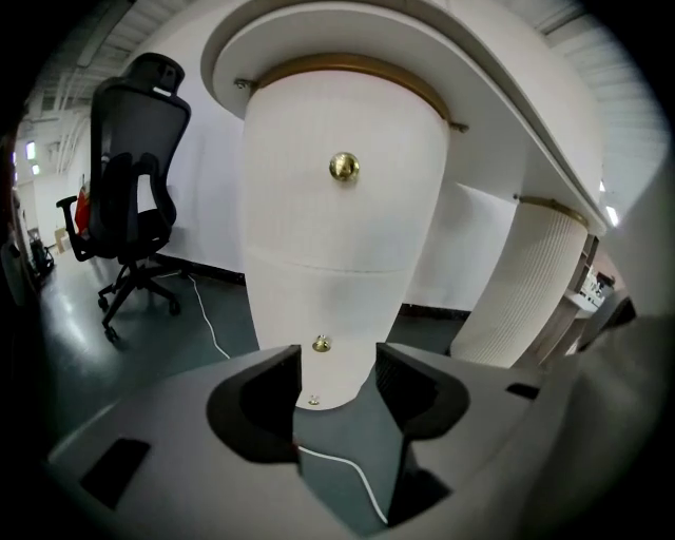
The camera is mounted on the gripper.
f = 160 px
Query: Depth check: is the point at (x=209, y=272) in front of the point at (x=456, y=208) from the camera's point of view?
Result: no
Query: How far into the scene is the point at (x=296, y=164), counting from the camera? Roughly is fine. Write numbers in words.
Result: five inches
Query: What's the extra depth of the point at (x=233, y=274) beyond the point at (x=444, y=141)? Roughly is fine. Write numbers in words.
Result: twenty-eight inches
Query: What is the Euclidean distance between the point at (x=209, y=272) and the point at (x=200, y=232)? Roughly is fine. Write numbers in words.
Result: ten inches
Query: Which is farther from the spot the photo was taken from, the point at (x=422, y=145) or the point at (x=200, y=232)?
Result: the point at (x=200, y=232)
